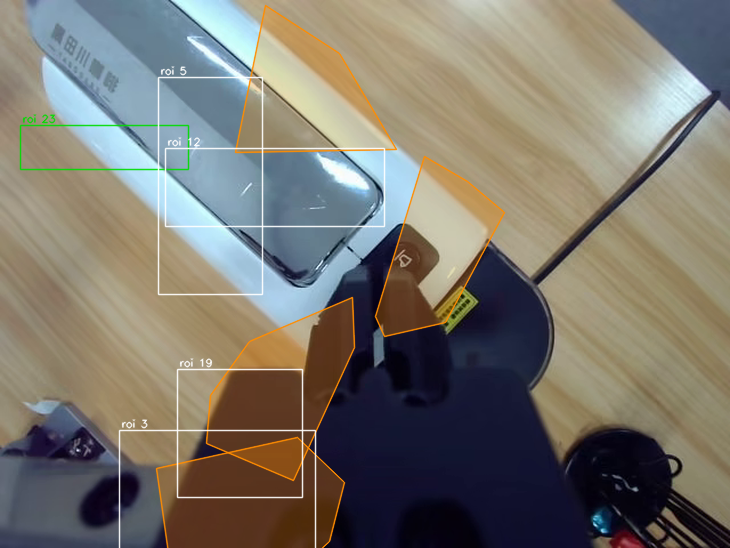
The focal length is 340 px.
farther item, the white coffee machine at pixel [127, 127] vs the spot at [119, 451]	spot at [119, 451]
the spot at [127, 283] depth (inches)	14.2
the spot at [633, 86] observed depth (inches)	13.2
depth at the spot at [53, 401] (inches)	14.2
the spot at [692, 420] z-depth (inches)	13.3
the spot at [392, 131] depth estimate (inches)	13.7
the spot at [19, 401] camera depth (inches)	14.4
